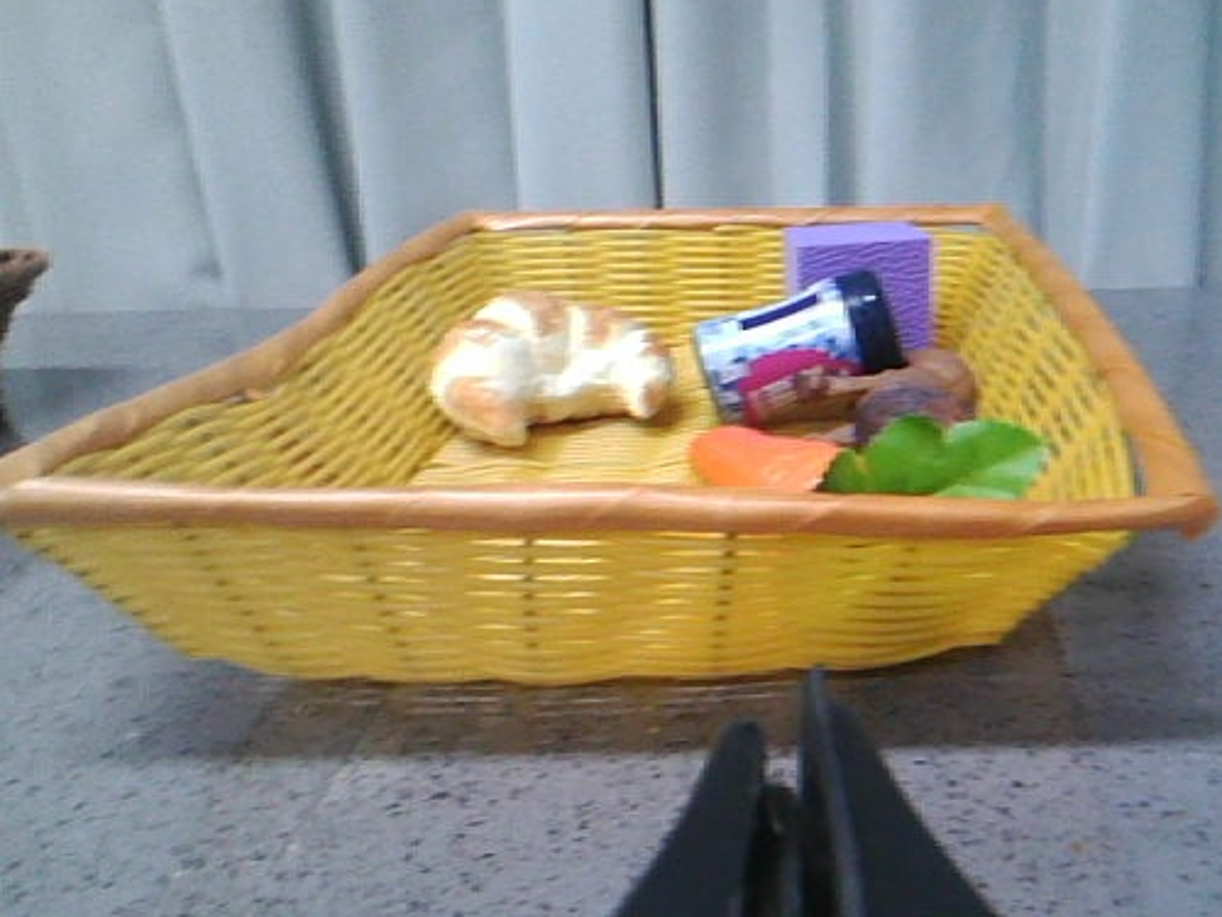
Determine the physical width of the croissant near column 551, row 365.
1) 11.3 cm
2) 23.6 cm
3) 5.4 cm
3) 5.4 cm
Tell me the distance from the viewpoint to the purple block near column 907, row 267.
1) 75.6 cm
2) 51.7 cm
2) 51.7 cm
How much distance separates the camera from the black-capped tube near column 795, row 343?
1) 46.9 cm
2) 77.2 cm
1) 46.9 cm
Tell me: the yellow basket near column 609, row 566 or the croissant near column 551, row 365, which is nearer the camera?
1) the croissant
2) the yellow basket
2) the yellow basket
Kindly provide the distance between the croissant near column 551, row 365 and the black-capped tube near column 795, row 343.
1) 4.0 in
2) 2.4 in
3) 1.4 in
1) 4.0 in
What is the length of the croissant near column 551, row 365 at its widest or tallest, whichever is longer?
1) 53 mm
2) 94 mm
2) 94 mm
